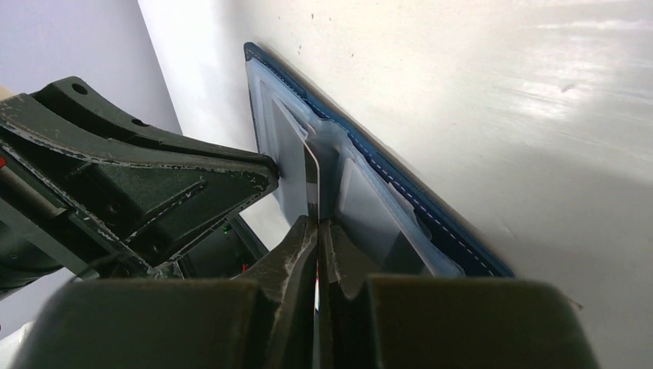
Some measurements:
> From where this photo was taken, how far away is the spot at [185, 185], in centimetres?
17.0 centimetres.
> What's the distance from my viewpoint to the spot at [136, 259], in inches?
6.8 inches.
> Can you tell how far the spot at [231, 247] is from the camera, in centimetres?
39.2 centimetres.
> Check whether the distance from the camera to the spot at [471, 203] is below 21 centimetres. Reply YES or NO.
YES.
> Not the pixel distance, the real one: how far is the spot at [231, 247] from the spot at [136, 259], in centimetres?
22.3 centimetres.
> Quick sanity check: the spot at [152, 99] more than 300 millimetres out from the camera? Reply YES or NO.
YES.
